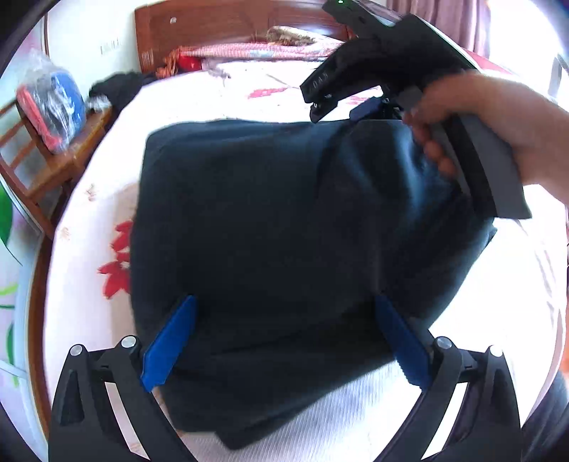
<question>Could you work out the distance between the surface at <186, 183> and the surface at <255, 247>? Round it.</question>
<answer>0.07 m.</answer>
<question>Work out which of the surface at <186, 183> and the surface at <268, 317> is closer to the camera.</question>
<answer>The surface at <268, 317>.</answer>
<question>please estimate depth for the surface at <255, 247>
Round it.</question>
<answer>0.12 m.</answer>
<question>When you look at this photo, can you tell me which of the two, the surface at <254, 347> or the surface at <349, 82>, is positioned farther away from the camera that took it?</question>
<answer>The surface at <349, 82>.</answer>
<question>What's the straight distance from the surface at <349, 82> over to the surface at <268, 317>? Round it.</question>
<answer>0.17 m.</answer>
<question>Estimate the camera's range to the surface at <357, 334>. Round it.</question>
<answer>0.10 m.</answer>
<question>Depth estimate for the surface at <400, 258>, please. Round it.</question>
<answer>0.12 m.</answer>
